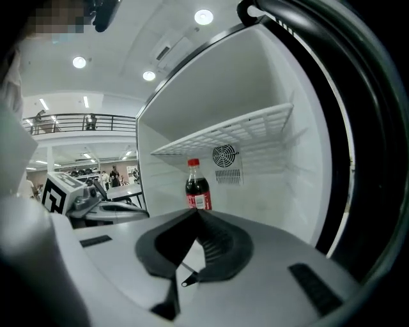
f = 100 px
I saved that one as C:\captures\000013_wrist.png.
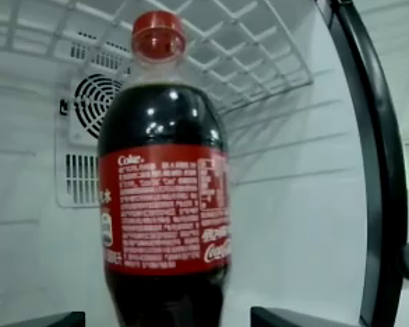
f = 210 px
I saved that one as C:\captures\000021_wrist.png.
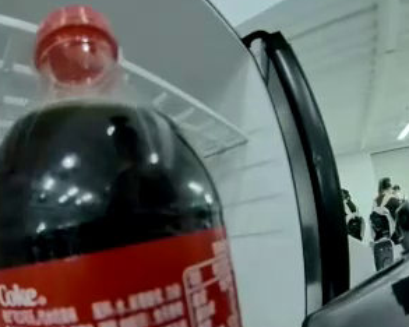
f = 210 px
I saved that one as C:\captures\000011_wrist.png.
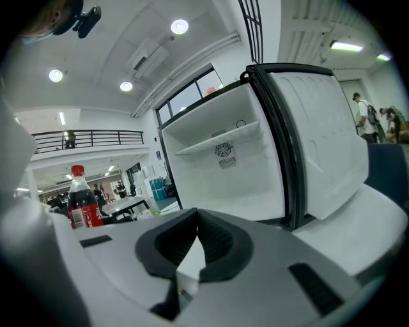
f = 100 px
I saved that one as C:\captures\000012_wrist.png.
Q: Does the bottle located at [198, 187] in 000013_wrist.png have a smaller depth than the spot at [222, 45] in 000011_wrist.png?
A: Yes
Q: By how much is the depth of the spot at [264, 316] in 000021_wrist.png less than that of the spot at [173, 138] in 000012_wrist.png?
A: 36.3 cm
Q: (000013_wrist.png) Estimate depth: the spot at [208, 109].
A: About 24.2 cm
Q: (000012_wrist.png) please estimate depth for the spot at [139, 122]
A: About 457.4 cm
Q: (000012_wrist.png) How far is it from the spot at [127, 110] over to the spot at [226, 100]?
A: About 571.0 cm
